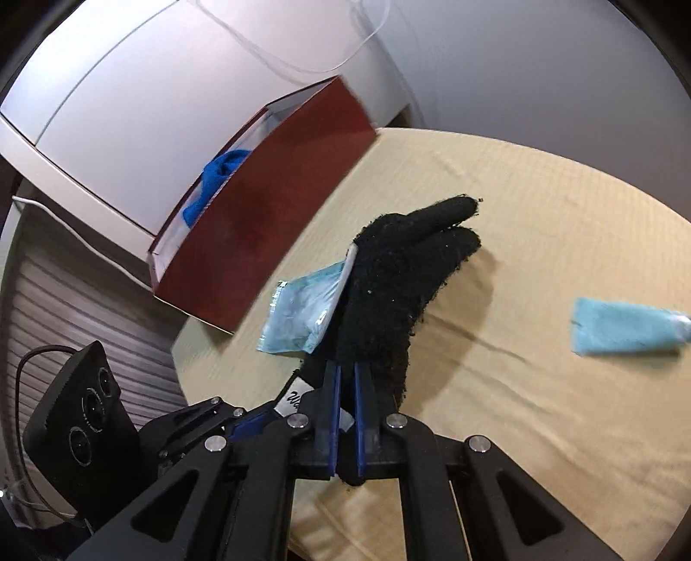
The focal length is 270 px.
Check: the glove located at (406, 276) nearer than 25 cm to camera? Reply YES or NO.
YES.
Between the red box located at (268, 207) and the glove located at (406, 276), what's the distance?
17.9 cm.
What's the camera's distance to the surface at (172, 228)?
32.1 cm.
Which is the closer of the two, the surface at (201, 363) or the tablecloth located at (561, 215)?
The tablecloth located at (561, 215).
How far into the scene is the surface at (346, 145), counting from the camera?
27.0 cm.
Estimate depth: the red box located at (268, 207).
24.0 cm.
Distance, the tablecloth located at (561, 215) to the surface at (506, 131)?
46.3 cm.
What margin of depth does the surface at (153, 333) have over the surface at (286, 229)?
21.7 cm.
